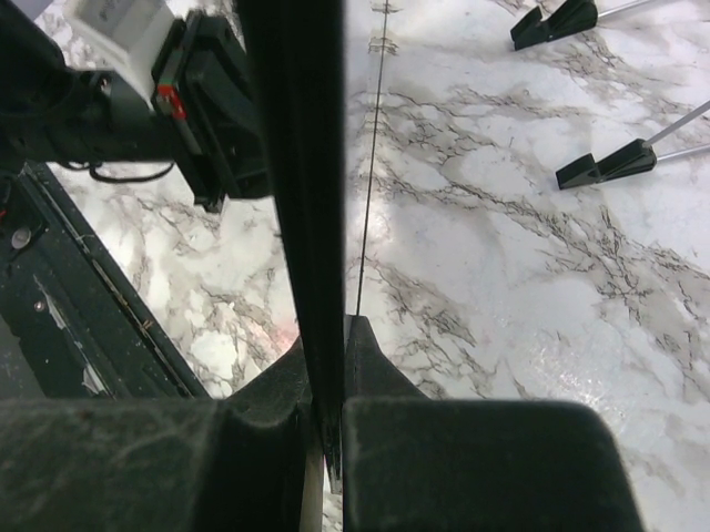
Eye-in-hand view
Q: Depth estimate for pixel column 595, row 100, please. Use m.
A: Its depth is about 0.378 metres.
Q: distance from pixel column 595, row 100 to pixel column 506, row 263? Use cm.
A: Close to 16.6 centimetres.
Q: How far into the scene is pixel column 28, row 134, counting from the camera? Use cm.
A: Pixel column 28, row 134 sits about 25.5 centimetres away.
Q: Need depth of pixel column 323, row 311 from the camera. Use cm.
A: Roughly 6.9 centimetres.
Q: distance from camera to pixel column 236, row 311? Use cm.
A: Roughly 42.9 centimetres.
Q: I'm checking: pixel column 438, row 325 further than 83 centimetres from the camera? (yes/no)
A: No
